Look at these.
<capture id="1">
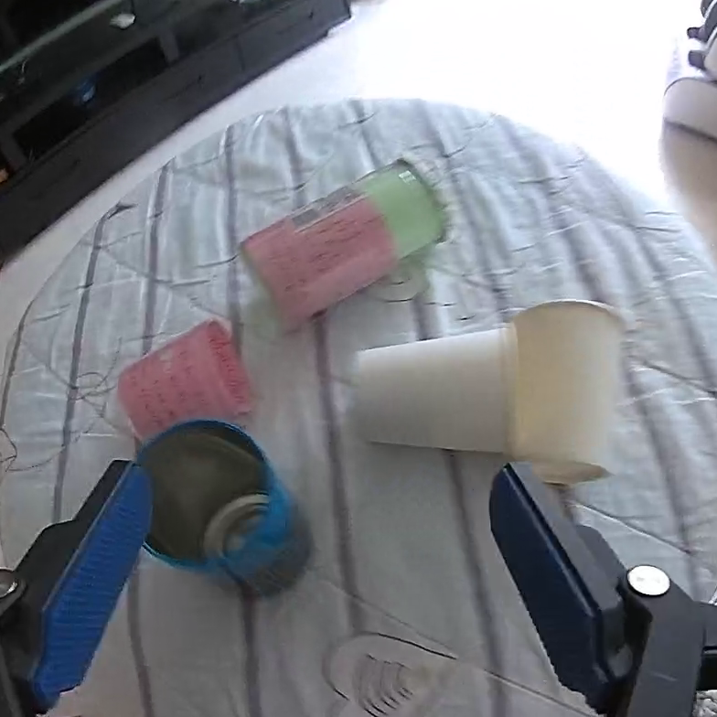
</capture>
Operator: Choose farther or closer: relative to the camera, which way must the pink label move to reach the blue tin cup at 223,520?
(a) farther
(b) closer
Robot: (b)
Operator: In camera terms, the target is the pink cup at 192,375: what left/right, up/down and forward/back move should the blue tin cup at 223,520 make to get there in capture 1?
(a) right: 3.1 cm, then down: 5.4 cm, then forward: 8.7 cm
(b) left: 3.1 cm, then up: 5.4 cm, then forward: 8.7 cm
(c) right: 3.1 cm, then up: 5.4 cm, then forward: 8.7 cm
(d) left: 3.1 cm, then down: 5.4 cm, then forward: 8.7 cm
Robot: (b)
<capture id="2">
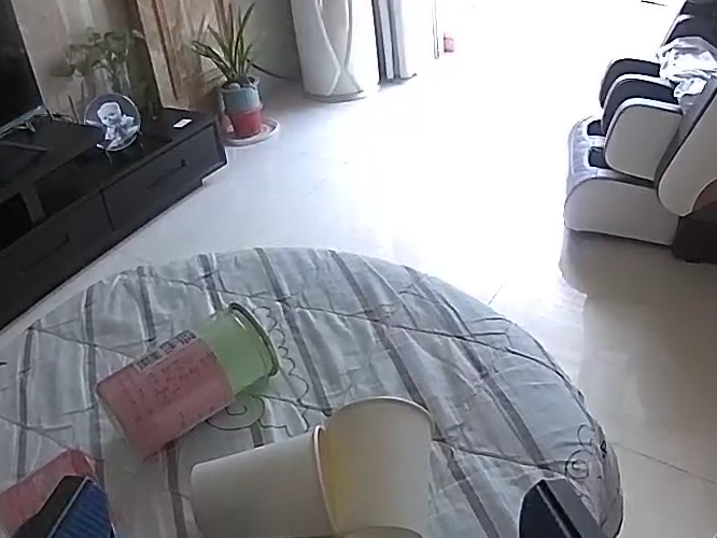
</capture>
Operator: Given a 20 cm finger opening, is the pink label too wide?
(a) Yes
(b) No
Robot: (b)
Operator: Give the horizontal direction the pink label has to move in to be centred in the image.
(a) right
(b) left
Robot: (a)
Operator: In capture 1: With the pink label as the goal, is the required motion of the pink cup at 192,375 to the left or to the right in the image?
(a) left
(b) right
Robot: (b)
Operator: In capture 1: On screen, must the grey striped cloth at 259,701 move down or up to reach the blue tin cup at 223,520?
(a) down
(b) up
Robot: (b)
